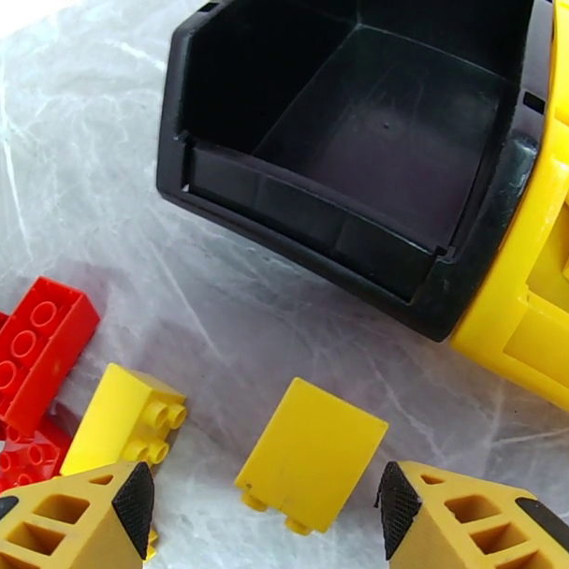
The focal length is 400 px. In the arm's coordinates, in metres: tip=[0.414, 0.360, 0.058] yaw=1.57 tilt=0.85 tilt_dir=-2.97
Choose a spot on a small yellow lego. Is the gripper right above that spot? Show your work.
Small yellow lego: pixel (313, 451)
Going straight down, the gripper lands at: (281, 475)
Error right in the picture ≈ 0.009 m
Error up in the picture ≈ 0.008 m
Picture right, in the arm's axes = (cos(yaw), sin(yaw)) = (cos(1.57), sin(1.57)) = (0.001, 1.000)
Picture up, in the arm's axes = (-sin(yaw), cos(yaw)) = (-1.000, 0.001)
Move = error right × picture right + error up × picture up = 0.009 × (0.001, 1.000) + 0.008 × (-1.000, 0.001) = (-0.008, 0.009) m
Target = tip + move = (0.414, 0.360) + (-0.008, 0.009) = (0.406, 0.369) m
Length of the move = √((-0.008)² + 0.009²) = 0.012 m
Lined up (within 0.02 m)? 0.012 < 0.02, so yes
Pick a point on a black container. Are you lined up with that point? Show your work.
Black container: pixel (360, 135)
Going straight down, the gripper lands at: (281, 475)
Error right in the picture ≈ 0.037 m
Error up in the picture ≈ 0.141 m
Picture right, in the arm's axes = (cos(yaw), sin(yaw)) = (cos(1.57), sin(1.57)) = (0.001, 1.000)
Picture up, in the arm's axes = (-sin(yaw), cos(yaw)) = (-1.000, 0.001)
Move = error right × picture right + error up × picture up = 0.037 × (0.001, 1.000) + 0.141 × (-1.000, 0.001) = (-0.141, 0.037) m
Target = tip + move = (0.414, 0.360) + (-0.141, 0.037) = (0.273, 0.397) m
Length of the move = √((-0.141)² + 0.037²) = 0.146 m
Lined up (within 0.02 m)? 0.146 ≥ 0.02, so no
